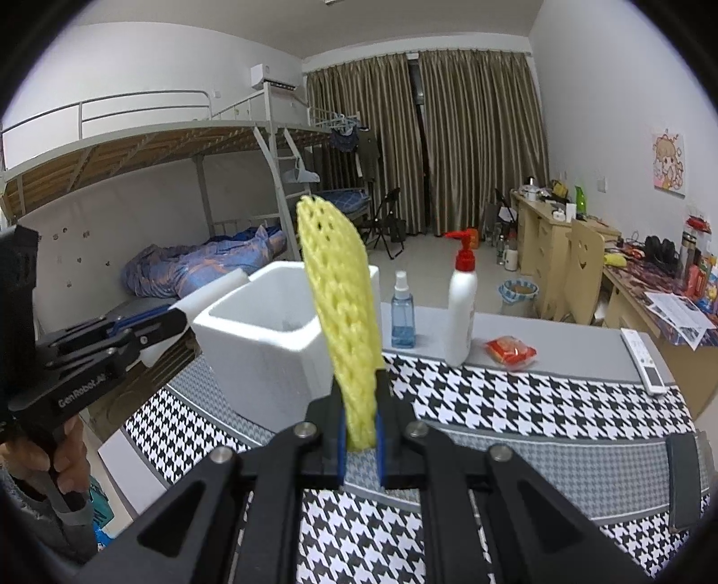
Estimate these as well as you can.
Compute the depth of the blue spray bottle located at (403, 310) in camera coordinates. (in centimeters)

Close to 43.3 centimeters.

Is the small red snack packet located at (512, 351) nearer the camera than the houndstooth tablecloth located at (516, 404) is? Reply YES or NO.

NO

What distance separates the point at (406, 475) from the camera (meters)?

0.066 meters from the camera.

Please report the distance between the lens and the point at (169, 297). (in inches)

Looks like 57.5 inches.

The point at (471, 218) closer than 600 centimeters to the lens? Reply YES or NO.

YES

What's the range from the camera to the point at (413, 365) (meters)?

Around 0.417 meters.

